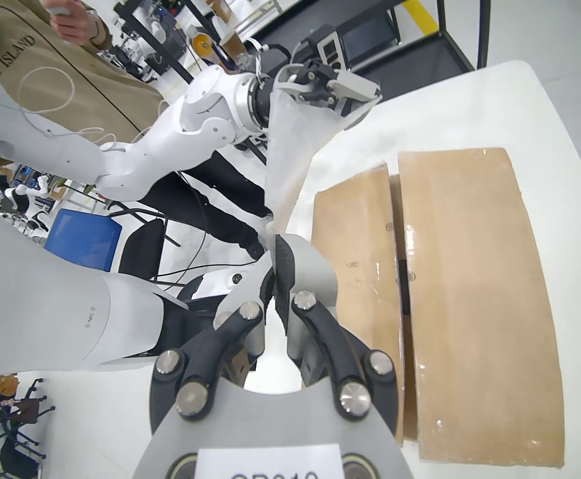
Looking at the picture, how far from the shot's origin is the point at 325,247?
11.87 inches

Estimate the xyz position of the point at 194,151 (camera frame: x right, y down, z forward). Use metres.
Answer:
(-0.152, -0.157, 0.372)

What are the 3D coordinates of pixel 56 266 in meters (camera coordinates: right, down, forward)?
(-0.403, 0.040, 0.375)

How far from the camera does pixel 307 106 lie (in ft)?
0.811

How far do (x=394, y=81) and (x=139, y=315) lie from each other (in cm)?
114.2

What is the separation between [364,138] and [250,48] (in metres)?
0.606

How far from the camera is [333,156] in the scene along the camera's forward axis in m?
0.561

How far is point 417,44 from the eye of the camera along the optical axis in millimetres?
784

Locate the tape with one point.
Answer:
[289,154]

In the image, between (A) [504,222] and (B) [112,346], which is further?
(B) [112,346]

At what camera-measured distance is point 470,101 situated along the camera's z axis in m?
0.416

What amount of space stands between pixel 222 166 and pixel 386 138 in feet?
2.116

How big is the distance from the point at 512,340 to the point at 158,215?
144.0cm

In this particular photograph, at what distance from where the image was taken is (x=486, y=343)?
0.590ft

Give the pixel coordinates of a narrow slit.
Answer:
[406,288]

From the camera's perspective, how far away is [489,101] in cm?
39.4

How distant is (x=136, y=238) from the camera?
1.310 m

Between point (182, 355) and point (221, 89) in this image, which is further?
point (221, 89)

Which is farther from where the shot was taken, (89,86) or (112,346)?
(89,86)
